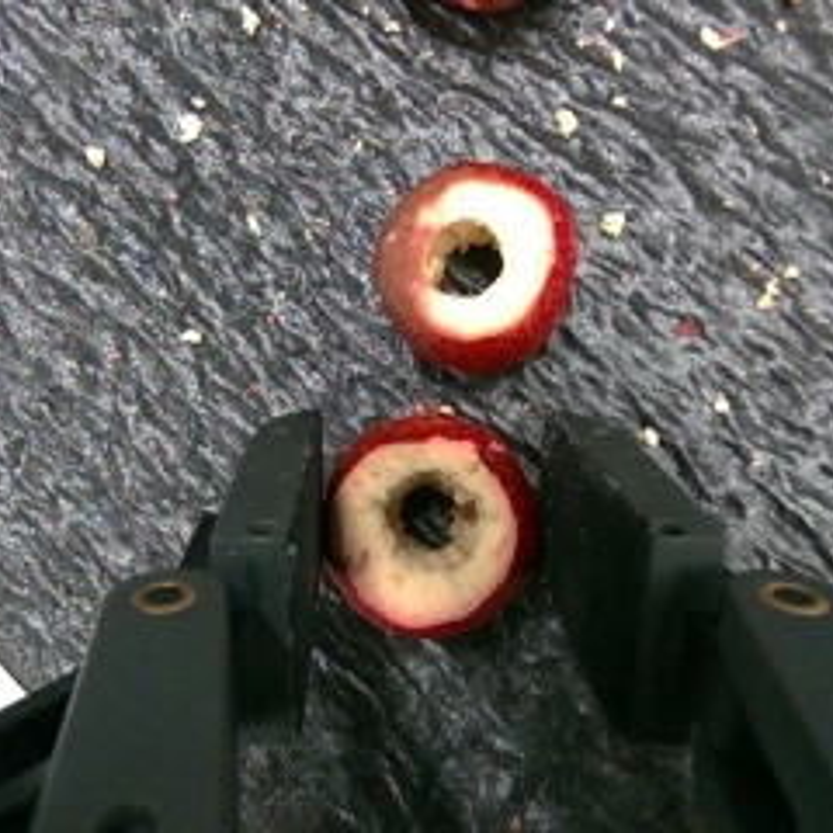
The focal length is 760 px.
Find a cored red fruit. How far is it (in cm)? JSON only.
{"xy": [428, 564], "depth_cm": 8.3}
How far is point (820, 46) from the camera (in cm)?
10.6
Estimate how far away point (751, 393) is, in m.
0.109
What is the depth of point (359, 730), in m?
0.112
